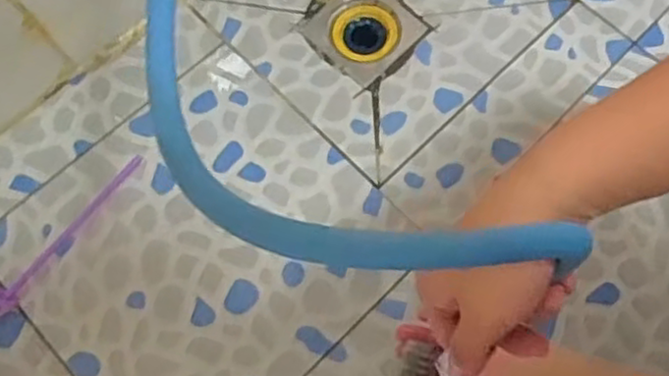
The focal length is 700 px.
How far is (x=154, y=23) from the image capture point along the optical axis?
35.7cm

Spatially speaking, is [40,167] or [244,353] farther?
[40,167]

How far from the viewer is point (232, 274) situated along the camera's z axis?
0.645 metres

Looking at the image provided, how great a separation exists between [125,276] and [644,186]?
1.594 ft

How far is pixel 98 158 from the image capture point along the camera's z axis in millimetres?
693

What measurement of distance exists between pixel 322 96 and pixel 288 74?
0.138ft

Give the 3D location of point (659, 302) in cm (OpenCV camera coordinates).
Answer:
(28.3, 10.1, 59.5)

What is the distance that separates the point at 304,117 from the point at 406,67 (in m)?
0.117

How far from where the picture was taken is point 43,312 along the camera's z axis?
0.649m

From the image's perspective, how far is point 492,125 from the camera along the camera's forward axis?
67.4 centimetres

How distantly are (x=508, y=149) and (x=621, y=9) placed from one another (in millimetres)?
202

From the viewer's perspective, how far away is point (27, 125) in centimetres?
70.8

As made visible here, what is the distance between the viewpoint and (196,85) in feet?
2.345

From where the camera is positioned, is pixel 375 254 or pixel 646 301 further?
pixel 646 301

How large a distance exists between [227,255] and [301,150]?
120 mm

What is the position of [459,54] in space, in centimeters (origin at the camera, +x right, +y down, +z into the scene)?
(12.9, -13.8, 71.0)

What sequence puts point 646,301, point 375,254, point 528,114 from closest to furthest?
point 375,254, point 646,301, point 528,114

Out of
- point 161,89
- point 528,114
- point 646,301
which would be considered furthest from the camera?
point 528,114

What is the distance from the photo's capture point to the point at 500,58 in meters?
0.701

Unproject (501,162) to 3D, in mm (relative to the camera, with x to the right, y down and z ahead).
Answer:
(162, -25, 668)

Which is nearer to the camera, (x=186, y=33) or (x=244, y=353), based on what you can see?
(x=244, y=353)

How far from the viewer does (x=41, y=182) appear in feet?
2.276

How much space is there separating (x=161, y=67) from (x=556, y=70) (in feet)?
1.531
